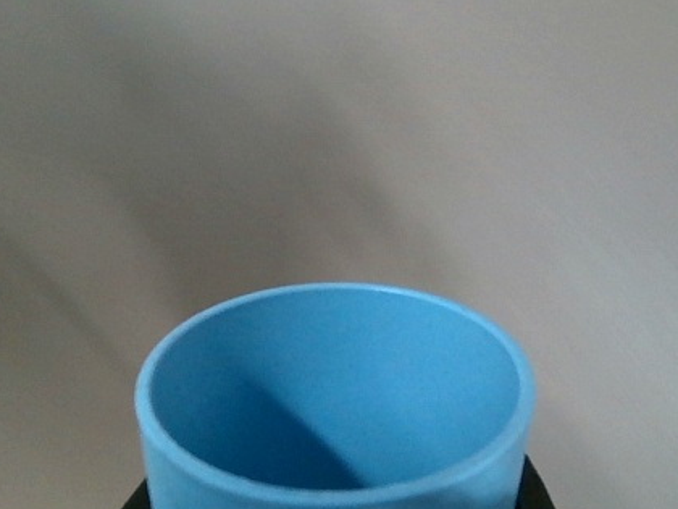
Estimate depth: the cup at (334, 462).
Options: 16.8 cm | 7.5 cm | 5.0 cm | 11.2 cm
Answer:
16.8 cm
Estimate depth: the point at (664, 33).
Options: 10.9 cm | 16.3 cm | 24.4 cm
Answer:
24.4 cm
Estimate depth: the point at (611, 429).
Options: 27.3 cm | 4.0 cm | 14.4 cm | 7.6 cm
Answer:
27.3 cm
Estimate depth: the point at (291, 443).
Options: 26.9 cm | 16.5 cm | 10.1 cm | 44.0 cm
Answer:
16.5 cm
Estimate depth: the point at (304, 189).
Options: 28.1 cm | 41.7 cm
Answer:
28.1 cm
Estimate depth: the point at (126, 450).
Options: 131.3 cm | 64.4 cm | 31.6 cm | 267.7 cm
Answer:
31.6 cm
